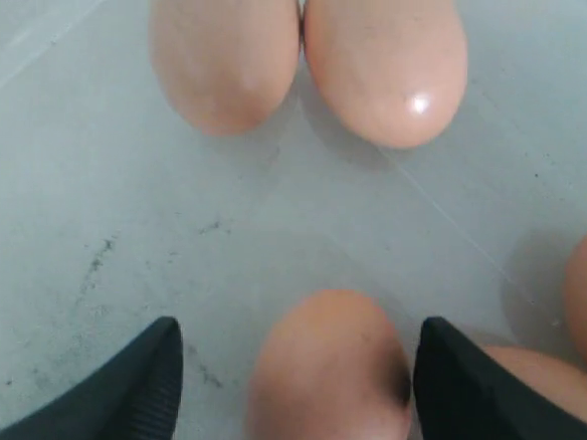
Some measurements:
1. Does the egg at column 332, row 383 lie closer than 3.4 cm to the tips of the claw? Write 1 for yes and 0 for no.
1
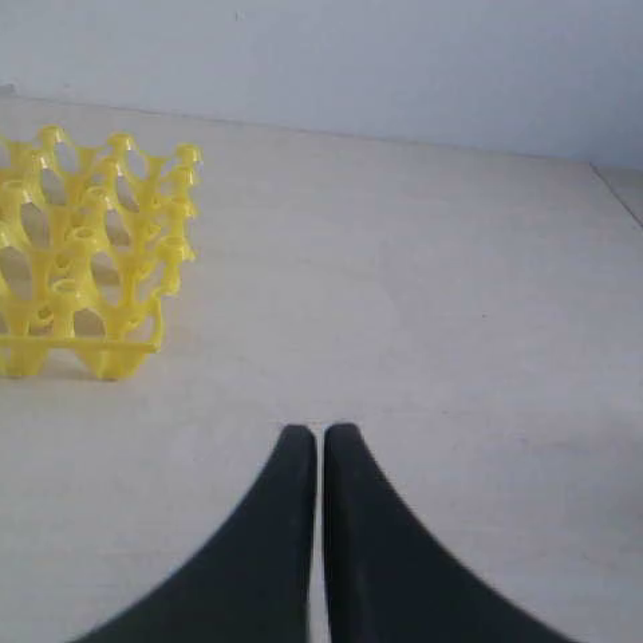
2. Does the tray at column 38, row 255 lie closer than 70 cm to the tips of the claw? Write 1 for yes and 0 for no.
1
